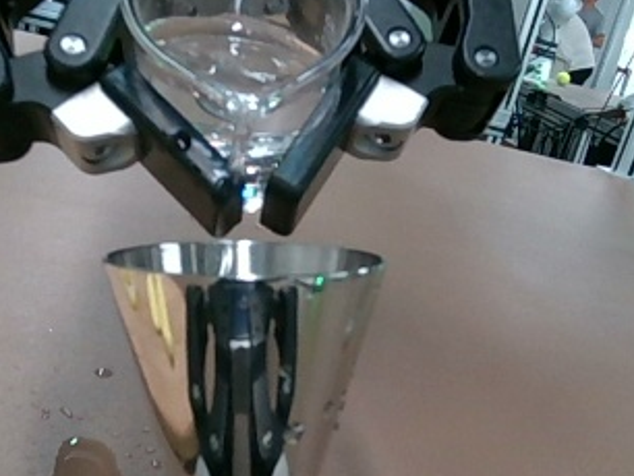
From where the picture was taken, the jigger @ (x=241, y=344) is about 11.5 centimetres away.
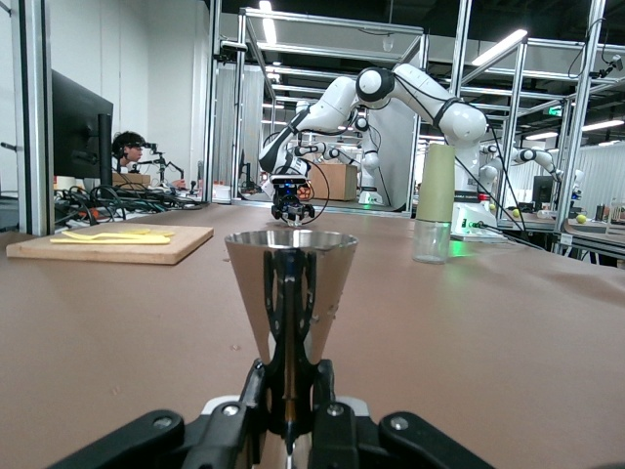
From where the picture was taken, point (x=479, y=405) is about 25.0 centimetres away.
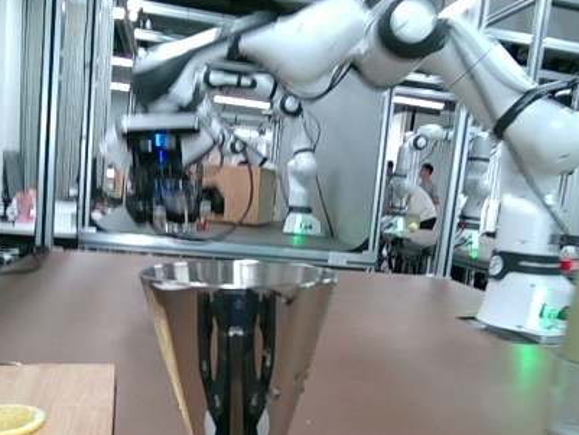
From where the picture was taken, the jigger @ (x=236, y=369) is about 11.8 centimetres away.
